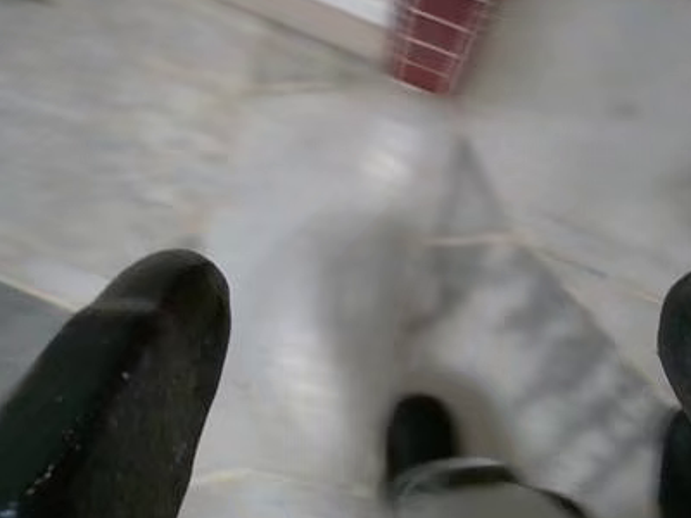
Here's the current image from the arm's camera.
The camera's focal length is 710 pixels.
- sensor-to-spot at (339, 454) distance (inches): 26
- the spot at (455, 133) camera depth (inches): 27
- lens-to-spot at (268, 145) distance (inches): 27
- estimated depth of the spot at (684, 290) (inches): 4
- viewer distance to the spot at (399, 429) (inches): 25
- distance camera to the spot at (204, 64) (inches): 27
